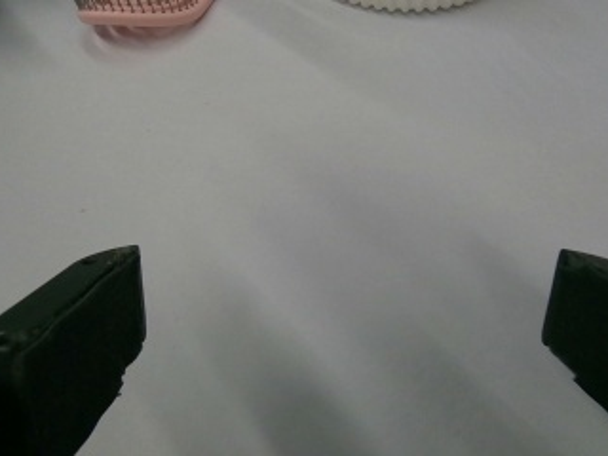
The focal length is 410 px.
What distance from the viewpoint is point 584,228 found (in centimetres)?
14.1

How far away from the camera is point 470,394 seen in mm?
117

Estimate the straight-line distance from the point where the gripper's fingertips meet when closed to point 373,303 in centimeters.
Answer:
3.2

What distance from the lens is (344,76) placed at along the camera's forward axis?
0.639 feet

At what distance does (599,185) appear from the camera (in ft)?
0.490

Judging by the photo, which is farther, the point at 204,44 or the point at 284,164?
the point at 204,44

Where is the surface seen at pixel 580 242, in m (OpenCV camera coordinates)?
(0.093, 0.005, 0.138)

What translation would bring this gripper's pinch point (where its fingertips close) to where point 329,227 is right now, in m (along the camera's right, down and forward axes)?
(0.001, -0.007, 0.039)

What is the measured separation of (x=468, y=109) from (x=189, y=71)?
13.6 cm

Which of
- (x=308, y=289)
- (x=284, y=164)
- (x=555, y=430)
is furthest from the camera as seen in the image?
(x=284, y=164)

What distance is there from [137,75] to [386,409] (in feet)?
0.642

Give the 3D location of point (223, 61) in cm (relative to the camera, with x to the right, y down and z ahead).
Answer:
(-4.1, -8.5, 21.1)

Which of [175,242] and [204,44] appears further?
[204,44]

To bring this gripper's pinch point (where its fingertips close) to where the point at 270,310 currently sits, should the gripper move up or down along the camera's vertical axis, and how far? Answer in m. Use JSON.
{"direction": "down", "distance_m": 0.021}

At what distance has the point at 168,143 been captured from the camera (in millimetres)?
183

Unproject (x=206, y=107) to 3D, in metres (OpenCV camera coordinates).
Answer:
(-0.046, -0.057, 0.193)

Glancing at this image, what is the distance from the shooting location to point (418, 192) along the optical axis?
156 millimetres

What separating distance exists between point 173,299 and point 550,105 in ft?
0.555

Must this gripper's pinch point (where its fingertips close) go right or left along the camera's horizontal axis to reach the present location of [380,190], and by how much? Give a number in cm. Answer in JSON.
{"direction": "right", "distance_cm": 2.1}

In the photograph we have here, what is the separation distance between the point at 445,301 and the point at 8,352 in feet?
0.379

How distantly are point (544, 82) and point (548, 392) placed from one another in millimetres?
133

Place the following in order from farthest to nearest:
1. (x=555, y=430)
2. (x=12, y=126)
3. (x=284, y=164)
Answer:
(x=12, y=126), (x=284, y=164), (x=555, y=430)

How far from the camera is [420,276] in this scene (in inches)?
5.42

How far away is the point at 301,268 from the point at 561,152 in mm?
110

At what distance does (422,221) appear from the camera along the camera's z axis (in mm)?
149

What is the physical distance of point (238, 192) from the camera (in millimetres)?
164

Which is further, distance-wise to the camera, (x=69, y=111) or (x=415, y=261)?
(x=69, y=111)
